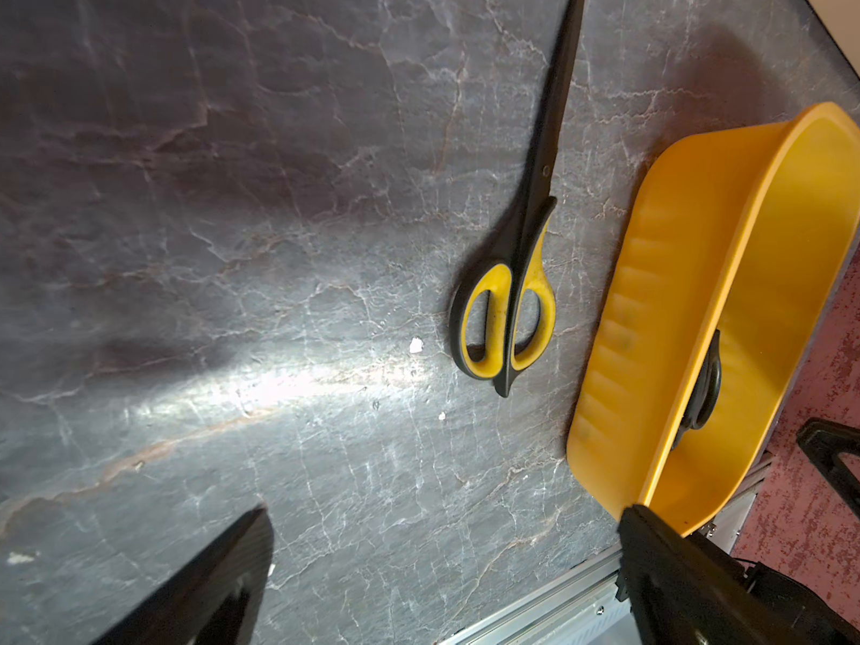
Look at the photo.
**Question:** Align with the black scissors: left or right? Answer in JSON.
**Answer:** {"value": "right"}

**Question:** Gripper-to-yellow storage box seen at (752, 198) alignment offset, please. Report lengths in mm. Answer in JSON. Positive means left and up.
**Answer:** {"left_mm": -130, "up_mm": 62}

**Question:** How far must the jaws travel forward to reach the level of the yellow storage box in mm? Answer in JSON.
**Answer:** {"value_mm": 96}

